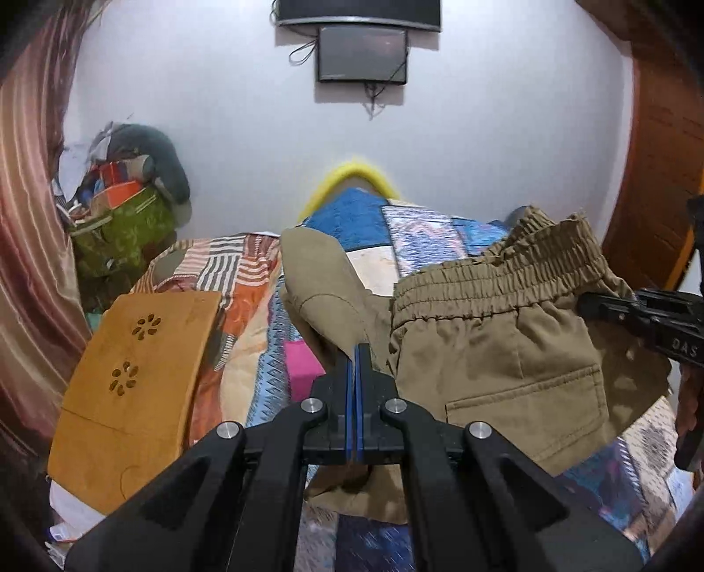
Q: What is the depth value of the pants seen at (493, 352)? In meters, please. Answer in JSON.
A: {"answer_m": 0.173}
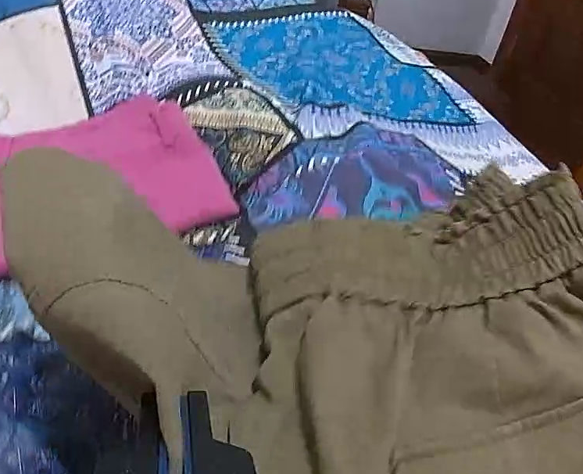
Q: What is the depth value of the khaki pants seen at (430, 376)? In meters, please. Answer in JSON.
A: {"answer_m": 0.189}
